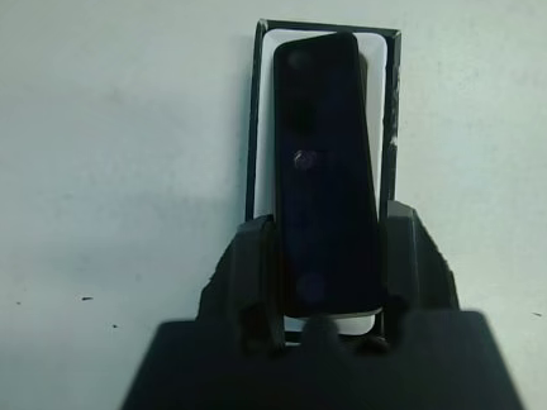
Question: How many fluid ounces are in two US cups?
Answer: There are 16 US fluid ounces in two US cups.

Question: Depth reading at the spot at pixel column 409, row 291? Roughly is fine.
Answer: Roughly 0.07 m

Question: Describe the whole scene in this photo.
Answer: A black gripper reaches in from the bottom of the view, with its jaws on either side of a dark, phone-like object. The object sits at a slight tilt over an open box with a white interior and dark edges. The box rests on a pale surface with a few small dark specks.

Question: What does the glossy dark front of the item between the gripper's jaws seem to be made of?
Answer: It seems to be made of smooth glass or shiny plastic.

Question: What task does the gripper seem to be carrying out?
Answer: Placing or removing a phone

